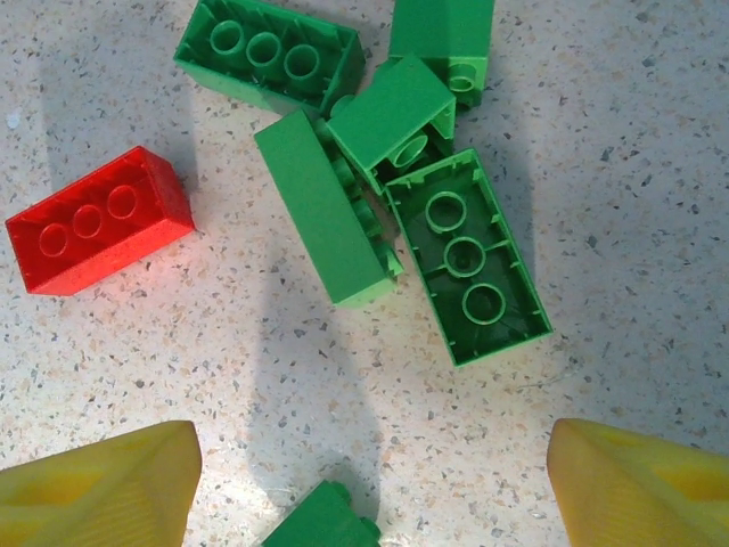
> What planar nudge makes the fingers point straight at the lone green brick @ (325, 523)?
The alignment correction needed for the lone green brick @ (325, 523) in the gripper's own frame is 0.015 m left and 0.064 m down.
> In the direction the gripper is pointing, how far off is the lone green brick @ (325, 523)?
The forward offset of the lone green brick @ (325, 523) from the gripper's fingertips along the gripper's pointing direction is 0.026 m.
